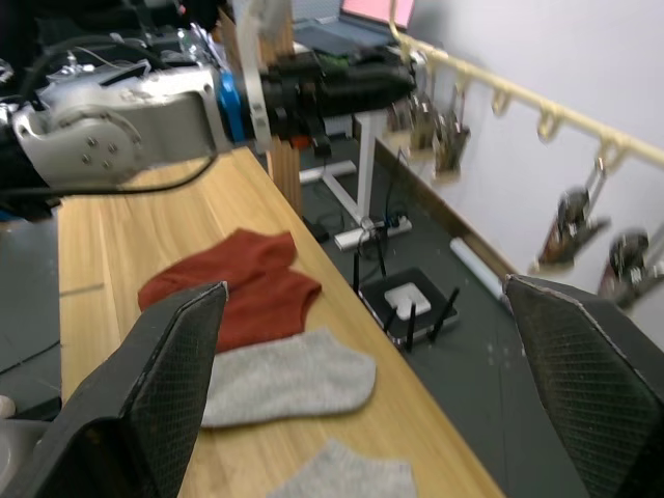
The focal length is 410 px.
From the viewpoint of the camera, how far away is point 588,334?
2.90 inches

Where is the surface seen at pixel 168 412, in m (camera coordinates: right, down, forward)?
(-0.029, 0.028, 0.069)

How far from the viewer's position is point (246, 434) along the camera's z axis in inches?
13.78

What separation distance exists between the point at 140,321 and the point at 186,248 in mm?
442

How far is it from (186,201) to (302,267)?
0.697 ft

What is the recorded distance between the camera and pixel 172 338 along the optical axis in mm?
72

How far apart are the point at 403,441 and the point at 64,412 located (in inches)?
13.14

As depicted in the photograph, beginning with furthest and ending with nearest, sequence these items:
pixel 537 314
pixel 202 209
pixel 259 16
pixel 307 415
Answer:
pixel 202 209, pixel 307 415, pixel 259 16, pixel 537 314

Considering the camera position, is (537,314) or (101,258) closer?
(537,314)

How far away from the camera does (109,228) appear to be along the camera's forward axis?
20.85 inches

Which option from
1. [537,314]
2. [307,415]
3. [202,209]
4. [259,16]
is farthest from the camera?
[202,209]

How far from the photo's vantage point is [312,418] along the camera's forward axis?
36.1 centimetres

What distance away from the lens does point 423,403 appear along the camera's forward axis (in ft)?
1.223

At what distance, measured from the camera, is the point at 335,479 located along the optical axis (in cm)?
32.3

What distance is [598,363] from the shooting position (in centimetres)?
7.1

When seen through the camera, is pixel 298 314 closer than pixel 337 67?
No

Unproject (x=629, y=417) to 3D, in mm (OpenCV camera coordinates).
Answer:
(48, 27, 64)

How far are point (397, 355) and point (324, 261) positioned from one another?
0.148 m

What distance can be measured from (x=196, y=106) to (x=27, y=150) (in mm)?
102

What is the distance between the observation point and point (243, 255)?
47.4 centimetres

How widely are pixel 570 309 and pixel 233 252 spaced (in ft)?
1.409

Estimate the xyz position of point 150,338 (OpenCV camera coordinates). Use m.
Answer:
(-0.032, 0.016, 0.071)

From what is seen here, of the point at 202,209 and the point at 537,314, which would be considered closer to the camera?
the point at 537,314
